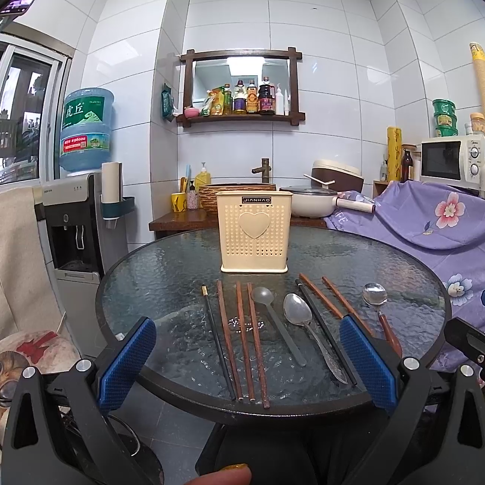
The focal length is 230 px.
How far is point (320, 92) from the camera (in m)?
1.16
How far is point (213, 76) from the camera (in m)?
1.14
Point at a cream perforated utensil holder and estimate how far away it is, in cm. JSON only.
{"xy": [253, 221], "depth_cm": 42.0}
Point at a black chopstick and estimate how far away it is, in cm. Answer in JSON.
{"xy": [299, 283], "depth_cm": 39.2}
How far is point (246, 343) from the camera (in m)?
0.26
